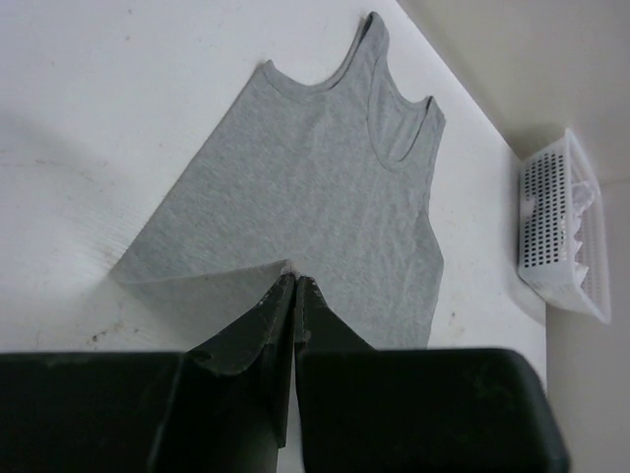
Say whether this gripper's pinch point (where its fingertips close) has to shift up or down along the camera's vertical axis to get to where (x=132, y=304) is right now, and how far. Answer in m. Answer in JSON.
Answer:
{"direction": "down", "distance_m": 0.028}

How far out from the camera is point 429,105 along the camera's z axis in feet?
1.989

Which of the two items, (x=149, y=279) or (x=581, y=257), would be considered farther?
(x=581, y=257)

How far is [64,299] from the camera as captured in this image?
0.809ft

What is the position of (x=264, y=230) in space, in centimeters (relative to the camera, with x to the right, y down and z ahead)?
(-4.0, -1.1, 35.9)

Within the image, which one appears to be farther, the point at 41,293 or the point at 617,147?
the point at 617,147

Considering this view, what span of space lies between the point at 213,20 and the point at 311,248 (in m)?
0.237

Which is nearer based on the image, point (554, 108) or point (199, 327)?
point (199, 327)

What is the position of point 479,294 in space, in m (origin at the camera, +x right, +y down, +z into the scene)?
(0.282, 0.085, 0.625)

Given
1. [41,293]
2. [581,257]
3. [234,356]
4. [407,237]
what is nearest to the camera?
[234,356]

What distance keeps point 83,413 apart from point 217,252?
0.299 metres

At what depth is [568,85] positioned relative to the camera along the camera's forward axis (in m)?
0.686

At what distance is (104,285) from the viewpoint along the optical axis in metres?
0.264

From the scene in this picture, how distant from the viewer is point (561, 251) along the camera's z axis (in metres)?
0.674

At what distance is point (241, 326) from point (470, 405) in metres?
0.069

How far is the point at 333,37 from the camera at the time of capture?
0.472m

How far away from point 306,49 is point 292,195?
180 millimetres

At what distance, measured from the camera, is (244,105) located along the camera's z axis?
0.366 m

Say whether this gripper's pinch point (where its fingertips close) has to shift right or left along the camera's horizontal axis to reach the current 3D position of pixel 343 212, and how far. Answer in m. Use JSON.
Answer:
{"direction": "right", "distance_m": 0.045}

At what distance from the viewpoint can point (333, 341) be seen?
0.271ft

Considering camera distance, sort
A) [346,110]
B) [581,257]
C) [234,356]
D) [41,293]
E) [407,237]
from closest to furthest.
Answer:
[234,356] → [41,293] → [346,110] → [407,237] → [581,257]

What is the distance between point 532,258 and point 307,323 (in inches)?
29.74

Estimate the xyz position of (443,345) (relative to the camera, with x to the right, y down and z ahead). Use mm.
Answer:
(189, 144, 533)

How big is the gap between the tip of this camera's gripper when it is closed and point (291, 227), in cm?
23.5

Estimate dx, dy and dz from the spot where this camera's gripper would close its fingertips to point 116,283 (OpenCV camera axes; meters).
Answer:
(-0.130, 0.012, 0.119)

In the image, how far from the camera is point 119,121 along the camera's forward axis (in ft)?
0.940

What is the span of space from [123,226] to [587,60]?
76.0 cm
